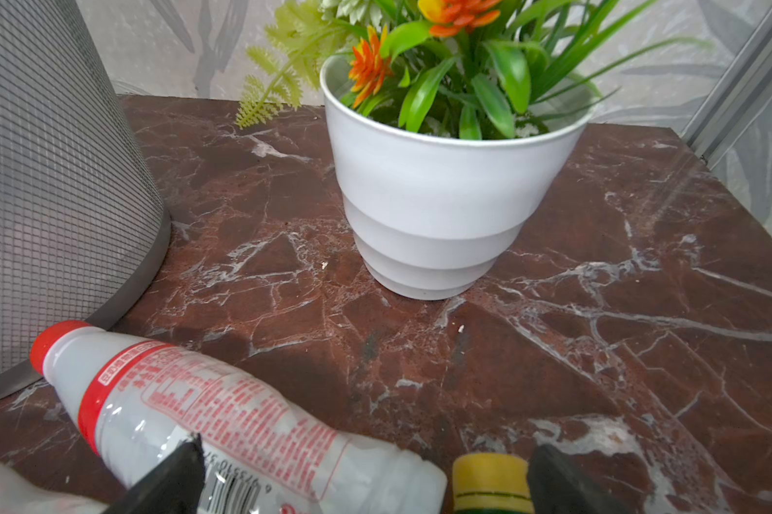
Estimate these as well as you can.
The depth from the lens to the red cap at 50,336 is seventeen centimetres.
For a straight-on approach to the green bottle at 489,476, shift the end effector five centimetres right and three centimetres down.
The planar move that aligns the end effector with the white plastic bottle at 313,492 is one centimetre left and two centimetres down.
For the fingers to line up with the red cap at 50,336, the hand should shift sixteen centimetres left.
